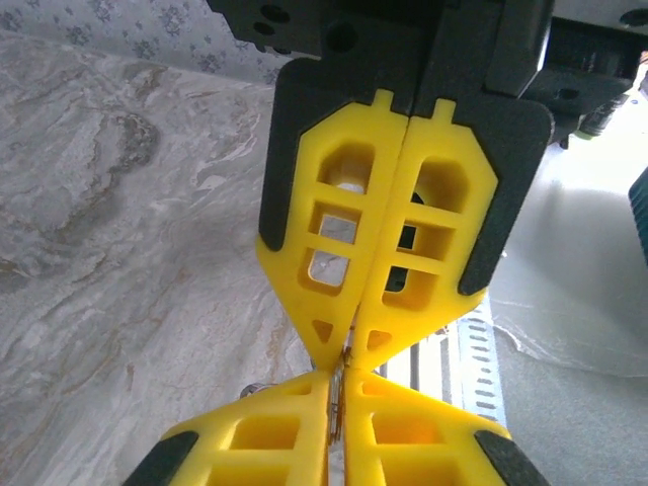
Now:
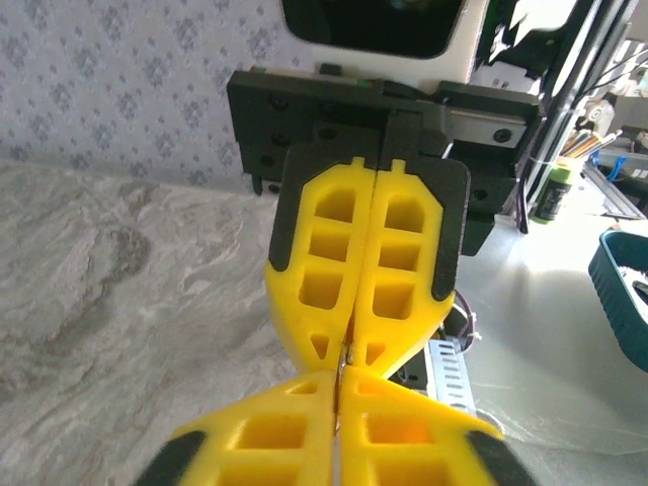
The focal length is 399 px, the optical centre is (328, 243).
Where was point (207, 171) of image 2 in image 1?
[220, 55]
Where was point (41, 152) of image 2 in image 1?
[32, 21]
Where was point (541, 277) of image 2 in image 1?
[576, 197]
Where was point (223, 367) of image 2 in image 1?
[238, 266]
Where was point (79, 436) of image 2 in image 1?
[96, 324]
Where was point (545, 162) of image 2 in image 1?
hidden
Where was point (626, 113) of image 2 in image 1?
out of view
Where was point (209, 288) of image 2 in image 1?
[223, 184]
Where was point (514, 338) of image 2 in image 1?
[540, 258]
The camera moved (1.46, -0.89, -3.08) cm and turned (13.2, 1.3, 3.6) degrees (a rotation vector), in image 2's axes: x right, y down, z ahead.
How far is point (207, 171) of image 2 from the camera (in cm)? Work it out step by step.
In image 1: (220, 55)
Lens distortion: small
With the camera's turn undone = (220, 55) rotated by (-13.2, -1.3, -3.6) degrees = (210, 164)
Shift in y = 164 - 171 = -7 px, too small to triangulate
Depth by eye ≈ 75.8 cm
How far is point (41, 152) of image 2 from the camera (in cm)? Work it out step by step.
In image 1: (32, 21)
Lens distortion: small
With the camera's turn undone = (32, 21) rotated by (-13.2, -1.3, -3.6) degrees = (35, 144)
Shift in y = 144 - 152 = -8 px, too small to triangulate
Depth by eye ≈ 75.7 cm
